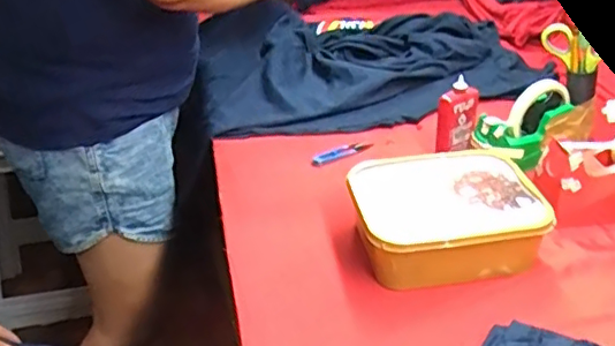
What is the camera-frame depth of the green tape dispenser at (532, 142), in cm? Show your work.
Edges: (562, 83), (514, 160)
Actual size parallel to the image plane ≈ 12.6 cm
Size in the image = √((562 − 514)² + (160 − 83)²) = 91 px
Focal length ≈ 650 px
Distance from the camera = focal length × actual size / size in the image = 650 × 12.6 / 91 = 90.0 cm
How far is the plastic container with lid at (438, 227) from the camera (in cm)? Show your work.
Edges: (356, 227), (552, 206)
Actual size parallel to the image plane ≈ 22.4 cm
Size in the image = √((552 − 356)² + (227 − 206)²) = 197 px
Distance from the camera = focal length × actual size / size in the image = 650 × 22.4 / 197 = 73.9 cm
